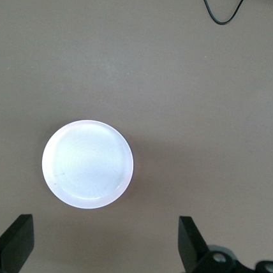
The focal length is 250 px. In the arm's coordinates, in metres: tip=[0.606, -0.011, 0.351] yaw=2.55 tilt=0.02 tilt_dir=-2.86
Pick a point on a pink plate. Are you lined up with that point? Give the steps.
Pink plate: at (87, 163)
Going straight down, the gripper lands at: (115, 145)
Error right in the picture ≈ -0.057 m
Error up in the picture ≈ -0.038 m
Picture right, in the arm's axes = (cos(yaw), sin(yaw)) = (cos(2.55), sin(2.55)) = (-0.830, 0.558)
Picture up, in the arm's axes = (-sin(yaw), cos(yaw)) = (-0.558, -0.830)
Move = error right × picture right + error up × picture up = -0.057 × (-0.830, 0.558) + (-0.038) × (-0.558, -0.830) = (0.069, 0.000) m
Goal = tip + move = (0.606, -0.011) + (0.069, 0.000) = (0.675, -0.011) m
Length of the move = √(0.069² + 0.000²) = 0.069 m
Lined up (within 0.02 m)? 0.069 ≥ 0.02, so no
